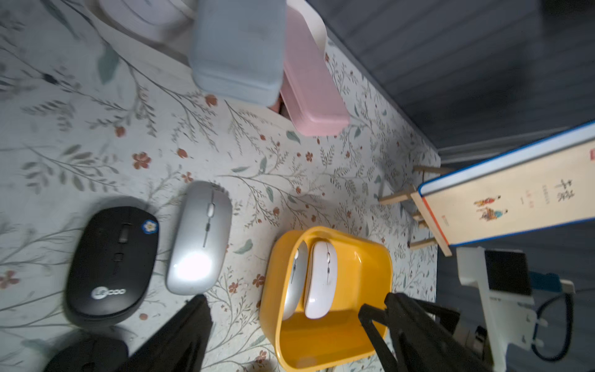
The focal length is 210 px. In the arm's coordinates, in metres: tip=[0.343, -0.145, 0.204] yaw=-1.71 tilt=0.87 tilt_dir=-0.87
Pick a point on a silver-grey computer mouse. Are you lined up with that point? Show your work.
Silver-grey computer mouse: at (197, 256)
Spot straight below the gripper: (200, 253)
Error right in the picture ≈ -0.003 m
Error up in the picture ≈ -0.002 m
Picture right, in the arm's axes = (cos(yaw), sin(yaw)) = (cos(-1.71), sin(-1.71)) = (-0.139, -0.990)
Picture up, in the arm's axes = (-sin(yaw), cos(yaw)) = (0.990, -0.139)
Move = error right × picture right + error up × picture up = -0.003 × (-0.139, -0.990) + (-0.002) × (0.990, -0.139) = (-0.002, 0.003) m
Target = tip + move = (0.343, -0.145) + (-0.002, 0.003) = (0.341, -0.142) m
Distance to move = √((-0.002)² + 0.003²) = 0.004 m
Lined up (within 0.02 m)? 0.004 < 0.02, so yes
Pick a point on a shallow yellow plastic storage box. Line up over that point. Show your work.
Shallow yellow plastic storage box: at (315, 344)
Spot straight below the gripper: (200, 253)
Error right in the picture ≈ 0.159 m
Error up in the picture ≈ -0.133 m
Picture right, in the arm's axes = (cos(yaw), sin(yaw)) = (cos(-1.71), sin(-1.71)) = (-0.139, -0.990)
Picture up, in the arm's axes = (-sin(yaw), cos(yaw)) = (0.990, -0.139)
Move = error right × picture right + error up × picture up = 0.159 × (-0.139, -0.990) + (-0.133) × (0.990, -0.139) = (-0.154, -0.139) m
Target = tip + move = (0.343, -0.145) + (-0.154, -0.139) = (0.189, -0.284) m
Distance to move = √((-0.154)² + (-0.139)²) = 0.207 m
Lined up before the move (within 0.02 m)? 0.207 ≥ 0.02, so no
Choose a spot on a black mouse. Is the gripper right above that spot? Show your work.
Black mouse: at (112, 264)
Spot straight below the gripper: (200, 253)
Error right in the picture ≈ -0.072 m
Error up in the picture ≈ 0.000 m
Picture right, in the arm's axes = (cos(yaw), sin(yaw)) = (cos(-1.71), sin(-1.71)) = (-0.139, -0.990)
Picture up, in the arm's axes = (-sin(yaw), cos(yaw)) = (0.990, -0.139)
Move = error right × picture right + error up × picture up = -0.072 × (-0.139, -0.990) + 0.000 × (0.990, -0.139) = (0.010, 0.071) m
Target = tip + move = (0.343, -0.145) + (0.010, 0.071) = (0.353, -0.074) m
Distance to move = √(0.010² + 0.071²) = 0.072 m
Lined up (within 0.02 m)? 0.072 ≥ 0.02, so no
